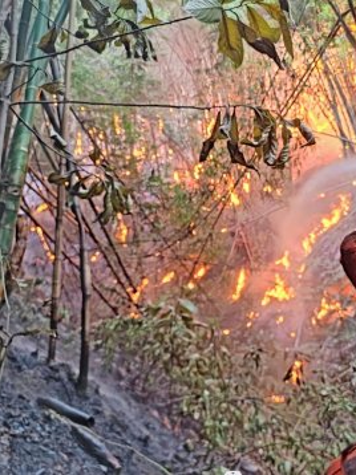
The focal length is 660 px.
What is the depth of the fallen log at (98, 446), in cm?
288.5
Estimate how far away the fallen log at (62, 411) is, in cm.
299.2
